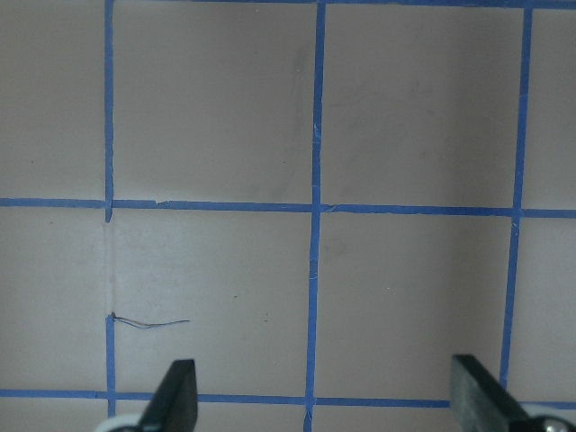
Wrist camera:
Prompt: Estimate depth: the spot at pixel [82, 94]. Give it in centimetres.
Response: about 49cm

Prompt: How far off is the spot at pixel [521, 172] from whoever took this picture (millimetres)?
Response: about 492mm

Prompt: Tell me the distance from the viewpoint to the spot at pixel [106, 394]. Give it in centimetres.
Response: about 52cm

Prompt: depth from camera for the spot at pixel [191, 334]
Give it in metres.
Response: about 0.51m

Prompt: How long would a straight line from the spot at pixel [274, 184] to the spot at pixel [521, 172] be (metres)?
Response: about 0.29m

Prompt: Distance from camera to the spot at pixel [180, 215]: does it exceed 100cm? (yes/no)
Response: no

